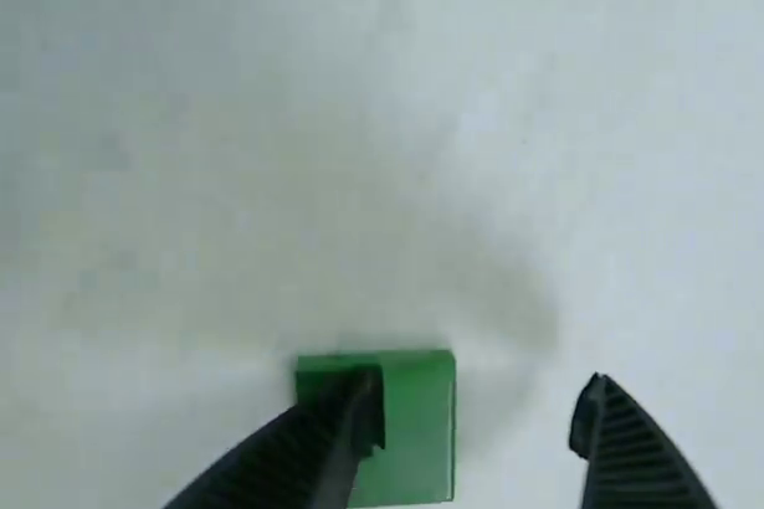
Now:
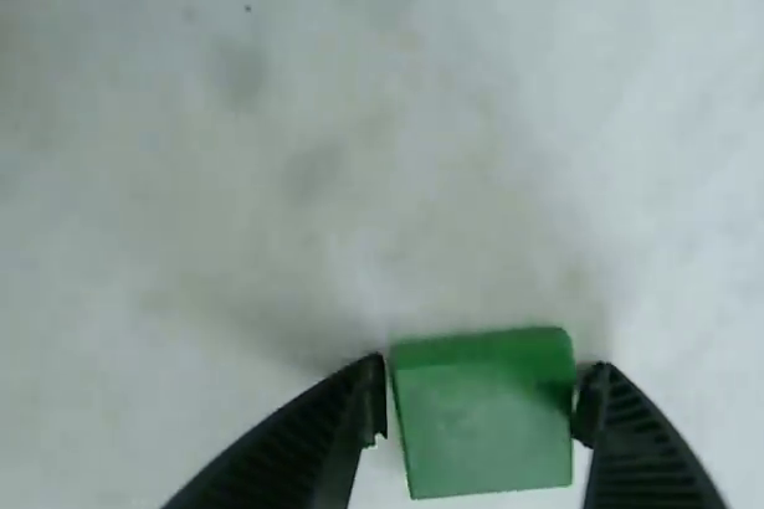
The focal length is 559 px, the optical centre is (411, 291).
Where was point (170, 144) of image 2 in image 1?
out of view
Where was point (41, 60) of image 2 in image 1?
out of view
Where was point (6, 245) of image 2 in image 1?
out of view
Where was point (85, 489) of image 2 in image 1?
out of view
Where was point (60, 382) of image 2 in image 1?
out of view
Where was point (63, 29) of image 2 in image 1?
out of view
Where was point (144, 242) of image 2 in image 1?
out of view
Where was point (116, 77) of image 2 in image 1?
out of view
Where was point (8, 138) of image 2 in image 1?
out of view
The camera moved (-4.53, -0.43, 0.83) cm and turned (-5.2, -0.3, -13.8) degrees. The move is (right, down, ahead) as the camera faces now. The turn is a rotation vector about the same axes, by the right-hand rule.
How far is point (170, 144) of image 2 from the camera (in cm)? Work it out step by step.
Same point in image 1: out of view, so can't triangulate
Estimated depth ≈ 10.1 cm
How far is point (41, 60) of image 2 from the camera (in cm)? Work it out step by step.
Same point in image 1: out of view, so can't triangulate
Estimated depth ≈ 9.5 cm
